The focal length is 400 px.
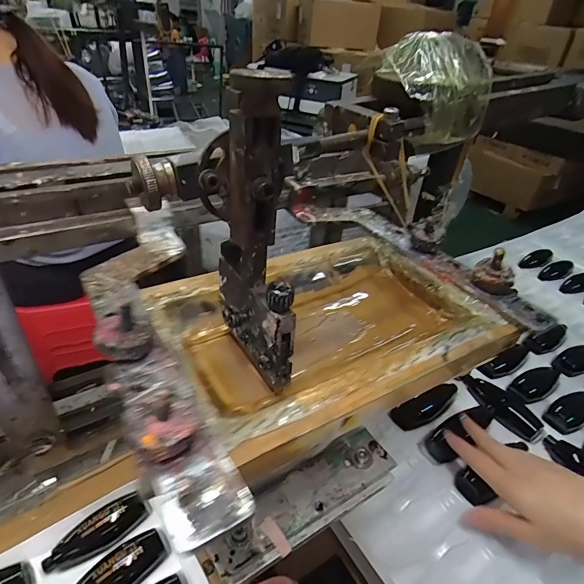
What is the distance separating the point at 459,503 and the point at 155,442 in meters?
0.365

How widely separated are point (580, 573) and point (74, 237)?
528mm

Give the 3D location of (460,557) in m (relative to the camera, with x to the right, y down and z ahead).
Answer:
(0.159, 0.250, 0.375)

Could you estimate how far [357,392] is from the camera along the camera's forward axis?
0.764ft

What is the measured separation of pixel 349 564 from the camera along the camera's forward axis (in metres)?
0.422

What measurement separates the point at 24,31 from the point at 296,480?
3.720ft

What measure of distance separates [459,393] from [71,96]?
41.62 inches

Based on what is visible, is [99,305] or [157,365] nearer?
[157,365]

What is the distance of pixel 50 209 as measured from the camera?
33.9 cm

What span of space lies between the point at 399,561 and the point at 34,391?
15.77 inches

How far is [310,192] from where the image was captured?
1.380 feet

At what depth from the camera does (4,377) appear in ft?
1.289

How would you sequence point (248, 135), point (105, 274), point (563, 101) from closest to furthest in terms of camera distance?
1. point (248, 135)
2. point (105, 274)
3. point (563, 101)

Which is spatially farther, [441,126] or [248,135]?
[441,126]

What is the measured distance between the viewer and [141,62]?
186.2 centimetres

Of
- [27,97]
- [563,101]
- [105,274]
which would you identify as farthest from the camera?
[27,97]

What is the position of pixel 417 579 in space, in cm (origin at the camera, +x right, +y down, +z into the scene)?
(11.2, 25.6, 35.5)

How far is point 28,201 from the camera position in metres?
0.329

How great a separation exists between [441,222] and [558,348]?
27.3cm

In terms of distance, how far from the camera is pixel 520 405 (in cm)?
49.3

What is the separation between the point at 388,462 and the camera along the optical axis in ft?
0.960

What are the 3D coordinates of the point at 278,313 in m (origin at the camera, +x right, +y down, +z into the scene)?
(-0.007, 0.012, 0.217)

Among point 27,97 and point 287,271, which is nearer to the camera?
point 287,271
